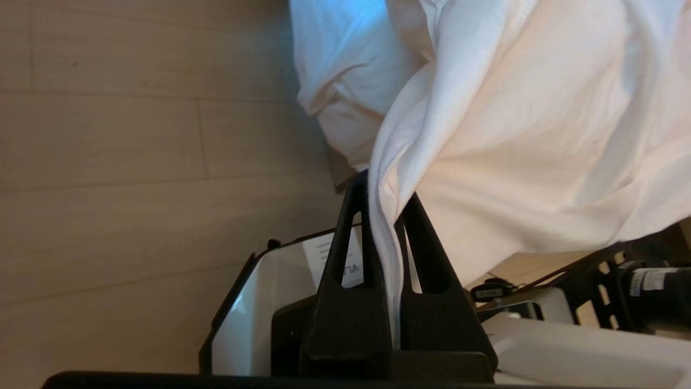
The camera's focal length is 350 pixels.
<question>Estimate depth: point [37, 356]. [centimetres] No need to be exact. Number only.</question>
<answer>59</answer>
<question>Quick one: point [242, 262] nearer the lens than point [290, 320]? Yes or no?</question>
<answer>No</answer>
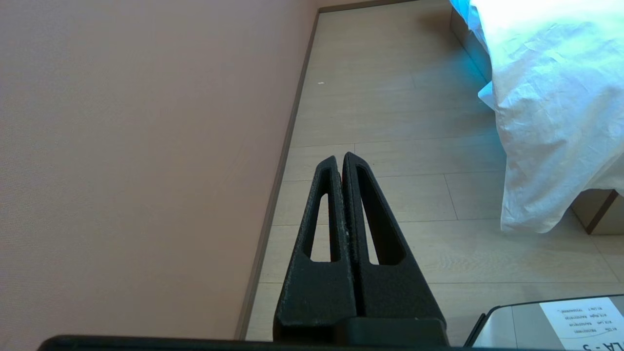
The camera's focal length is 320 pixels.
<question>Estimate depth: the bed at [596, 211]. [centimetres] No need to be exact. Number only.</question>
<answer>76</answer>
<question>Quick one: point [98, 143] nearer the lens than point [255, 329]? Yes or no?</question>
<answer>Yes</answer>
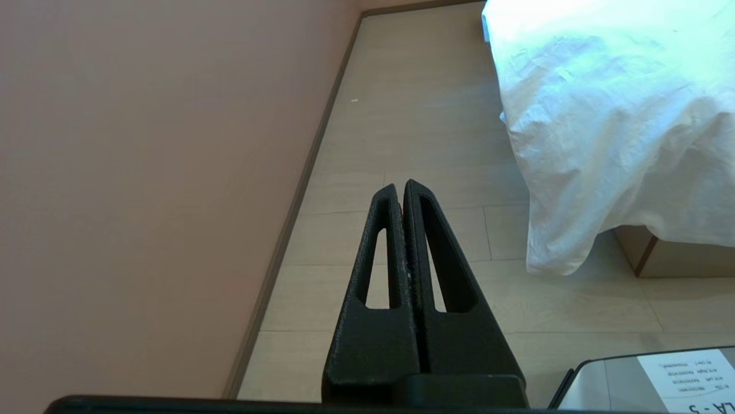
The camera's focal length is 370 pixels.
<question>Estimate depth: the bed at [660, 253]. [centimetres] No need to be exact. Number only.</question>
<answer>75</answer>
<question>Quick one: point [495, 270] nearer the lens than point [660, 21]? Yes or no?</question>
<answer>No</answer>
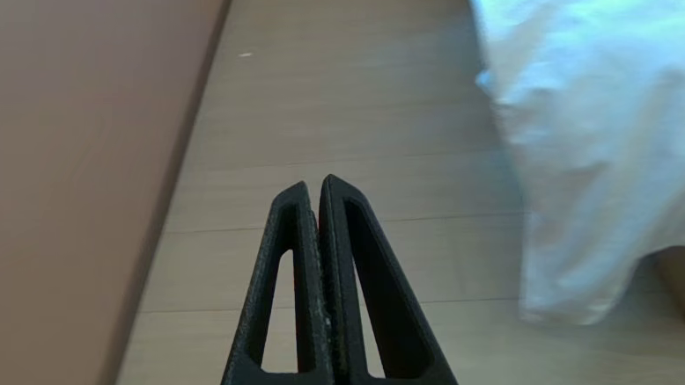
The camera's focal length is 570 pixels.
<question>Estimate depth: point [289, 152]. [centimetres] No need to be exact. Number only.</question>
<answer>124</answer>
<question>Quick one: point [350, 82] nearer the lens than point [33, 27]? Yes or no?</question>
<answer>No</answer>
